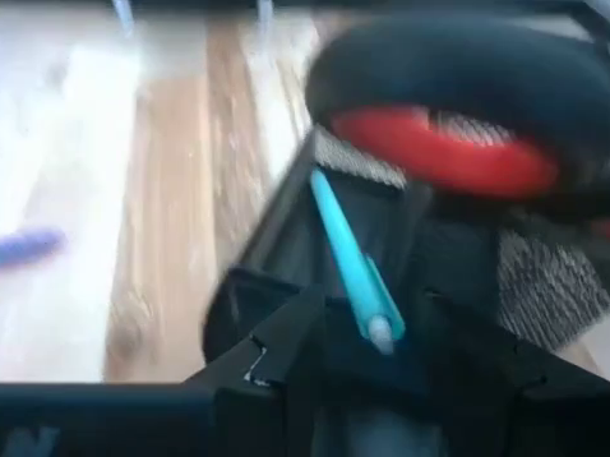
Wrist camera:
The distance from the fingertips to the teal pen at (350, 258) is 3cm.
